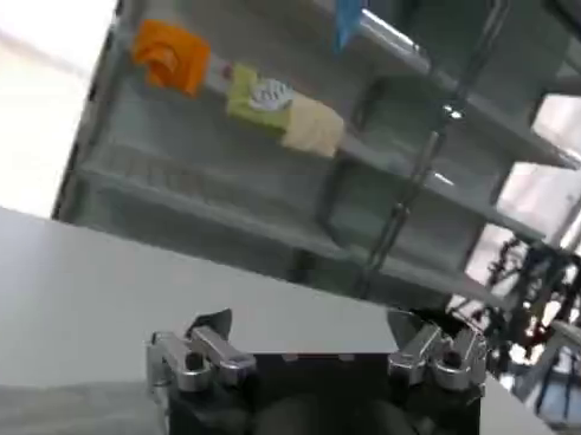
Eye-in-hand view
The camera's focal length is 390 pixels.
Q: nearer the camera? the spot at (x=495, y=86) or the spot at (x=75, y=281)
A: the spot at (x=75, y=281)
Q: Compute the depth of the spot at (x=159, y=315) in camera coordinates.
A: about 0.46 m
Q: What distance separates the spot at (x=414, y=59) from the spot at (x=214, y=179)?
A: about 0.85 m
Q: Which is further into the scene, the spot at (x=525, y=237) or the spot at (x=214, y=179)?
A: the spot at (x=525, y=237)
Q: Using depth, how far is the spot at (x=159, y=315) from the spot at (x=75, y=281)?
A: about 0.10 m
